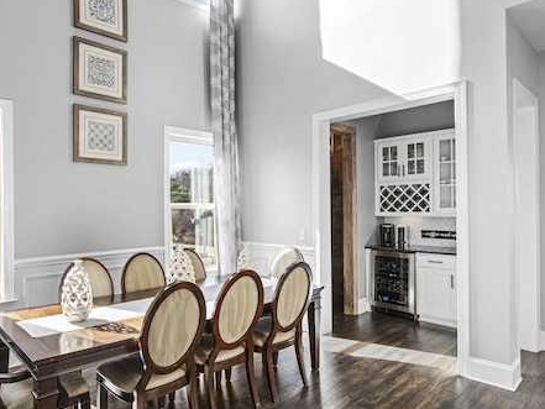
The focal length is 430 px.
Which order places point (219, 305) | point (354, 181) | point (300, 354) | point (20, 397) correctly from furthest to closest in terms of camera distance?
1. point (354, 181)
2. point (300, 354)
3. point (219, 305)
4. point (20, 397)

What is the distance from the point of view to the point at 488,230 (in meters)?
3.47

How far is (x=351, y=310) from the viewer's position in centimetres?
538

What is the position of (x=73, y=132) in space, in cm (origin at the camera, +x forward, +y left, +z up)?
(380, 186, 67)

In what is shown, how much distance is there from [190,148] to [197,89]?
0.70 meters

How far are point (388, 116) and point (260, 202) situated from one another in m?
2.03

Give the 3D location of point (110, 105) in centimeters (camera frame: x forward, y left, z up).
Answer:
(411, 163, 99)

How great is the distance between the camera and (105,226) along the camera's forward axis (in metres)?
4.07

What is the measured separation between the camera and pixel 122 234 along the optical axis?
4.22 metres

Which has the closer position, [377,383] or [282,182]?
[377,383]

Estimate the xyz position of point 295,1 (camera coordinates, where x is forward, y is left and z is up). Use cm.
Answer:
(474, -25, 226)

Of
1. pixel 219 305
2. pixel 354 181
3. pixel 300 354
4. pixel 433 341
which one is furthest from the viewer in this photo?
pixel 354 181

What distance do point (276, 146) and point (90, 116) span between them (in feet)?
6.75

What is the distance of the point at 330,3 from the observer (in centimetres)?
444

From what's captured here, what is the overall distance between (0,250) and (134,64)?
7.33ft

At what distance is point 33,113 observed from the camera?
3.54m

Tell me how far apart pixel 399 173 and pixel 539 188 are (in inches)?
57.6

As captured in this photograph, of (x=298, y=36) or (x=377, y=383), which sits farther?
(x=298, y=36)

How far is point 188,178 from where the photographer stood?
4.95 m

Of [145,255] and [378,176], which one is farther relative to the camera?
[378,176]

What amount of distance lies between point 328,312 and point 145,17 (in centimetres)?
369

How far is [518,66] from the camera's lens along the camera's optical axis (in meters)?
3.67

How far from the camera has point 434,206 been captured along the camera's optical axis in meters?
5.05
